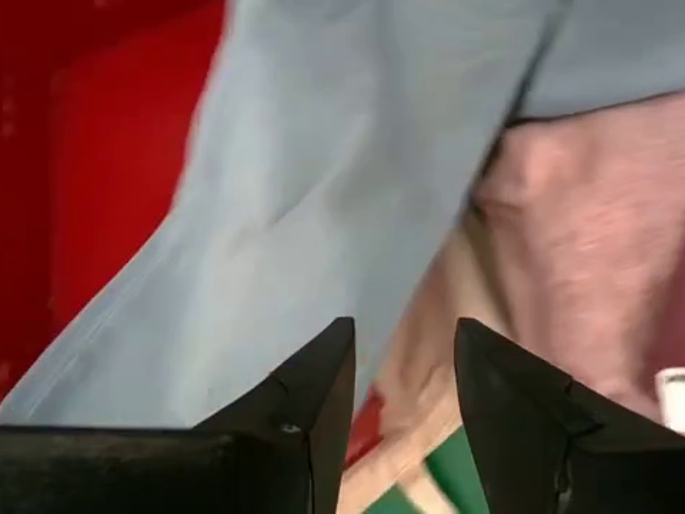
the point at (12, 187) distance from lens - 57.6 cm
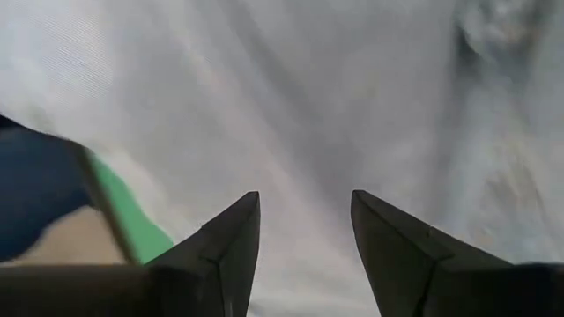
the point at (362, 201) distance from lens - 9.7 cm
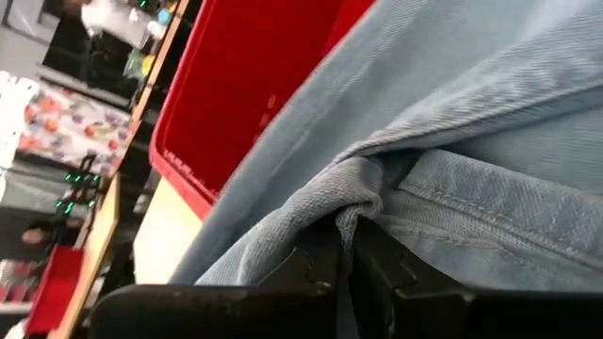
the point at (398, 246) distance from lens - 7.6 cm
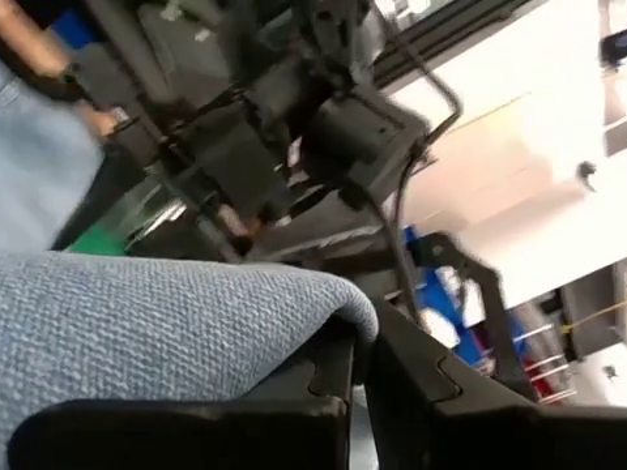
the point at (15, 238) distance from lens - 40.3 cm
